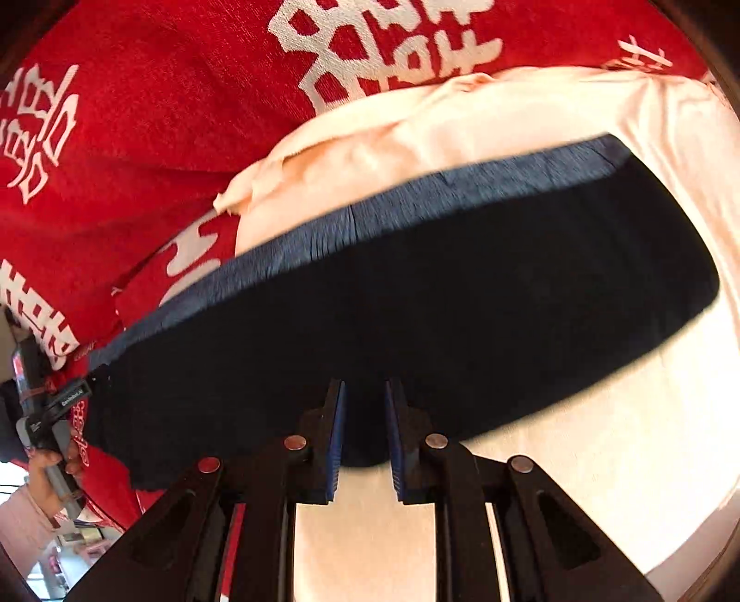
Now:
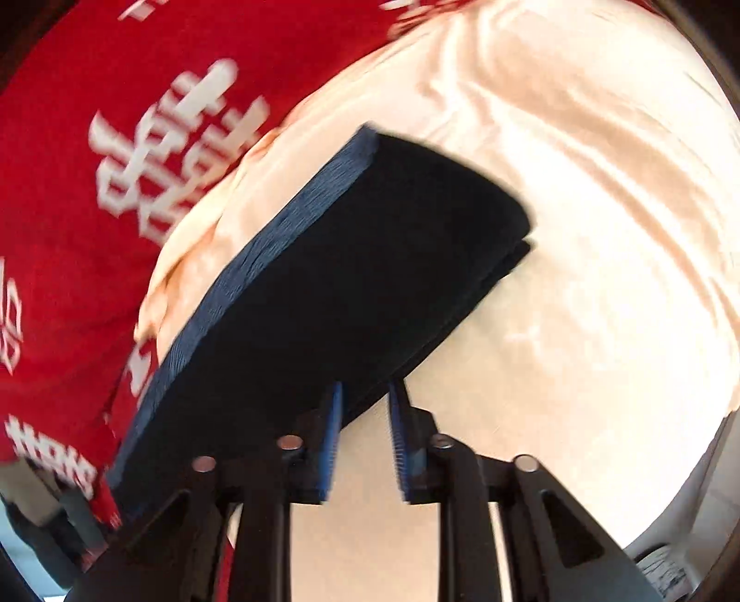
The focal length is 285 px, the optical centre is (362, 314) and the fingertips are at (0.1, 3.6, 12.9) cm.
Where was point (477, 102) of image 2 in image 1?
[663, 170]
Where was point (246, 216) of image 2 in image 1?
[438, 138]
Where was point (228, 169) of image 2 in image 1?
[429, 80]
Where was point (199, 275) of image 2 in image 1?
[348, 169]
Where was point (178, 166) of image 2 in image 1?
[392, 43]
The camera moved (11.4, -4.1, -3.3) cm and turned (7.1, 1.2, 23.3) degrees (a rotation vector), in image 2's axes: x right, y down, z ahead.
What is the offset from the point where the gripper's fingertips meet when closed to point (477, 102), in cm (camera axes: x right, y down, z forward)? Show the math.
In image 1: (663, 170)
Lens distortion: too large to triangulate
Estimated depth ≈ 18.7 cm
Right of the camera ≈ 10.3 cm
Down from the camera ≈ -19.1 cm
Offset = (right, down, depth) − fingertips = (10.3, -19.1, 18.7) − (0.1, 3.6, 12.9) = (10.2, -22.7, 5.8) cm
Between the fingers? no
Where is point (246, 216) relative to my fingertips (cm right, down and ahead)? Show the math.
In image 1: (438, 138)
Lens distortion: too large to triangulate
Estimated depth ≈ 24.7 cm
Right of the camera ≈ -11.2 cm
Down from the camera ≈ -9.5 cm
Offset = (right, down, depth) − fingertips = (-11.2, -9.5, 24.7) − (0.1, 3.6, 12.9) = (-11.3, -13.1, 11.8) cm
Between the fingers? no
